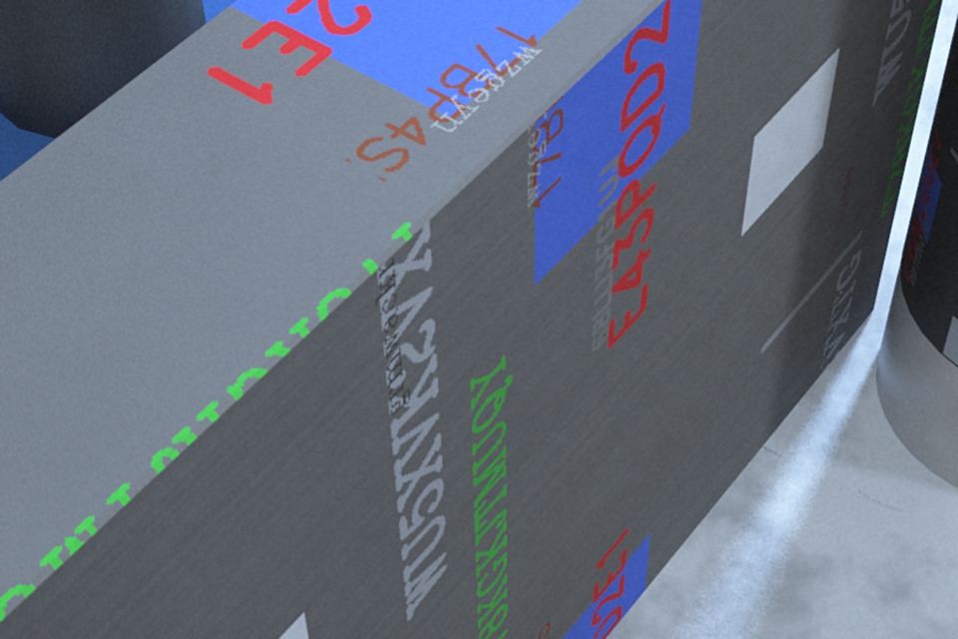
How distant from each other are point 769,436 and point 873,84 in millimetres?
104

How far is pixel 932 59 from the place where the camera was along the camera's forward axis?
0.554m

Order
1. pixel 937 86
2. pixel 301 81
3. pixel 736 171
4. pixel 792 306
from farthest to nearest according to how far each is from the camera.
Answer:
1. pixel 937 86
2. pixel 792 306
3. pixel 736 171
4. pixel 301 81

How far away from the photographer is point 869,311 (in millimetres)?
484

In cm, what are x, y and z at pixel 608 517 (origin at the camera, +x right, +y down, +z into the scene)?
(2.7, 4.2, 38.2)

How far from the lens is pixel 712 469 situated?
430 mm

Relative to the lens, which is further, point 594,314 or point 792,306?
point 792,306

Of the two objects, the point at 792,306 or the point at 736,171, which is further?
the point at 792,306

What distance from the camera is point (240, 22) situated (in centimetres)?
28.1

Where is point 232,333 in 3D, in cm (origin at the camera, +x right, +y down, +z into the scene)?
(-3.3, 0.2, 24.0)

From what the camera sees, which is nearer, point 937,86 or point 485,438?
point 485,438

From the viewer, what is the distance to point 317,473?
26.2 cm

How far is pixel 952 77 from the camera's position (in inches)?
15.28

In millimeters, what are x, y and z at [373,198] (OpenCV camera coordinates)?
(-15, -17, 256)

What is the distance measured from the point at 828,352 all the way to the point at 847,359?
1.1 centimetres

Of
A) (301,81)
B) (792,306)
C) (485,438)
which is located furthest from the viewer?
(792,306)

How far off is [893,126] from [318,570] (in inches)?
8.11

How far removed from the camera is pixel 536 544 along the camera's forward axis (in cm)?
35.3

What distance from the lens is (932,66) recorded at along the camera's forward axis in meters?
0.552

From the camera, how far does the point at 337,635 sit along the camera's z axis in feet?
0.965

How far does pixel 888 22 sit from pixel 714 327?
7.4 cm

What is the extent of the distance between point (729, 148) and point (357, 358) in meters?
0.112

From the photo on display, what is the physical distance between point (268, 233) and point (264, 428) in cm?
2.8
